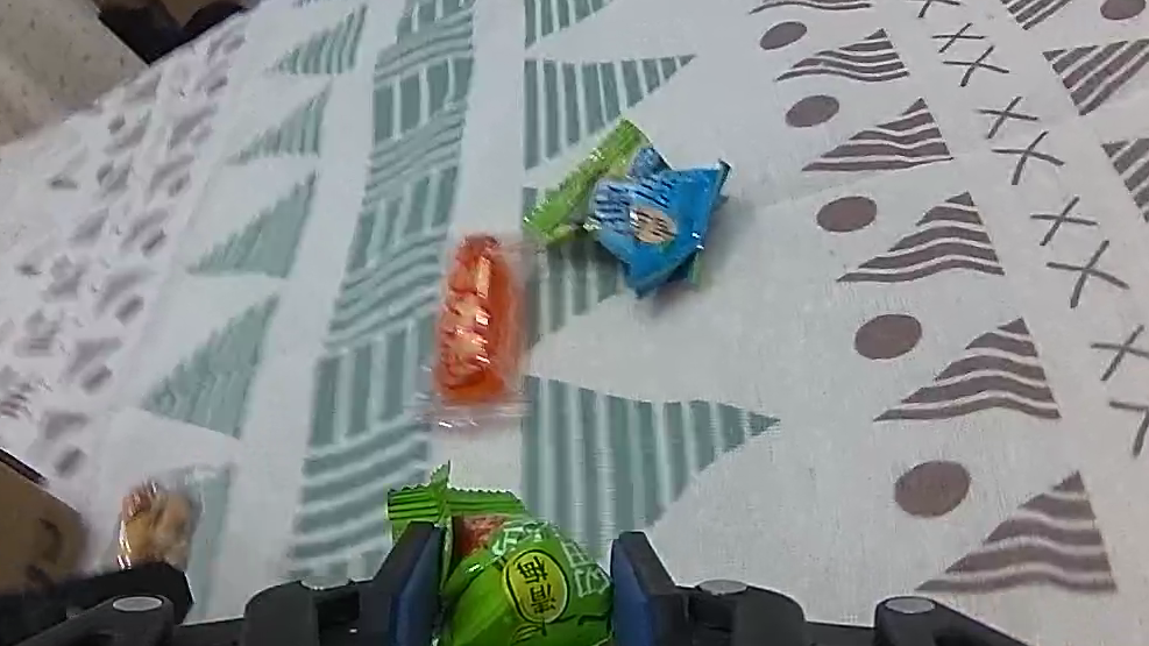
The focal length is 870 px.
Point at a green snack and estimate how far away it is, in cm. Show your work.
Position in the image: (559, 219)
Edges: (536, 240), (643, 133)
Size in pixels = sqrt((643 - 536)**2 + (240 - 133)**2) = 151 px
Physical size ~ 5.0 cm
Distance from the camera = focal length * physical size / size in pixels = 870 * 5.0 / 151 = 28.8 cm
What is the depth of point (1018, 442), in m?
0.180
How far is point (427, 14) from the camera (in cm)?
45.0
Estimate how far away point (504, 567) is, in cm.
12.4
